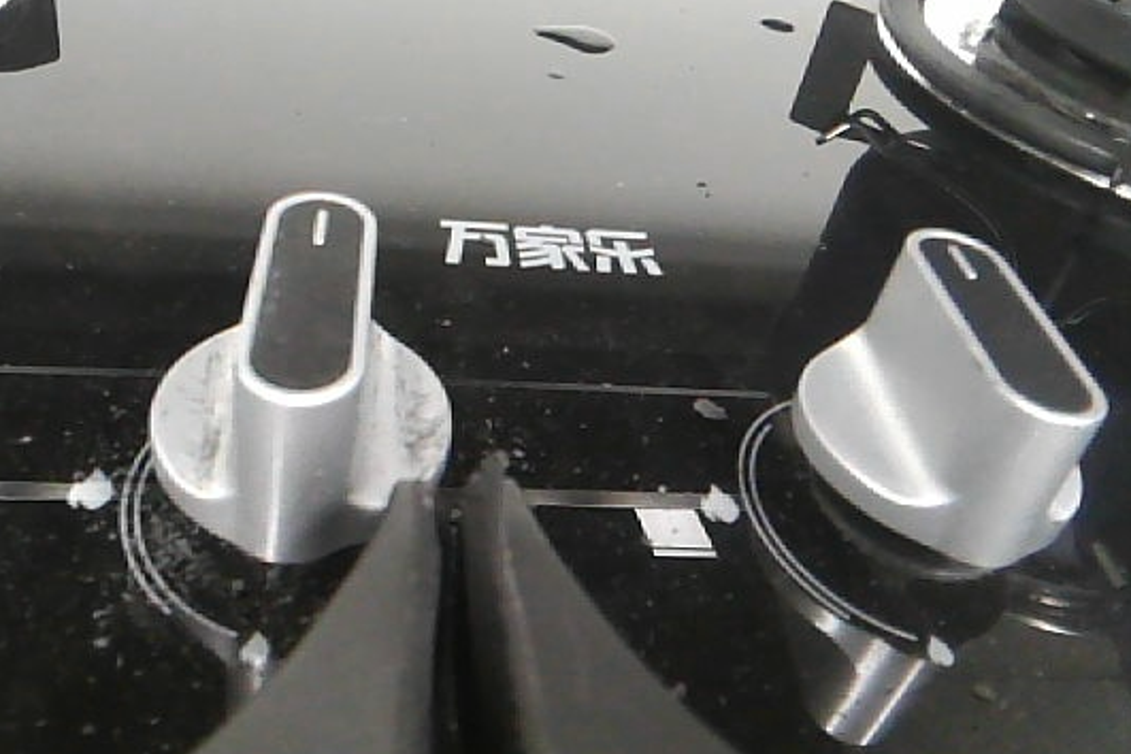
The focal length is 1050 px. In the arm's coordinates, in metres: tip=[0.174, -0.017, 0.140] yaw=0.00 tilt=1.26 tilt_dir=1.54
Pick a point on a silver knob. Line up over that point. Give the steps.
Silver knob: pixel (292, 375)
Where the gripper would land: (417, 713)
Offset right in the picture ≈ -0.021 m
Offset up in the picture ≈ 0.018 m
Picture right, in the arm's axes = (cos(yaw), sin(yaw)) = (cos(0.00), sin(0.00)) = (1.000, 0.000)
Picture up, in the arm's axes = (-sin(yaw), cos(yaw)) = (0.000, 1.000)
Move = offset right × picture right + offset up × picture up = -0.021 × (1.000, 0.000) + 0.018 × (0.000, 1.000) = (-0.021, 0.018) m
New position = tip + move = (0.174, -0.017) + (-0.021, 0.018) = (0.153, 0.001) m
Length of the move = √((-0.021)² + 0.018²) = 0.028 m
Lined up before the move (within 0.02 m)? 0.028 ≥ 0.02, so no
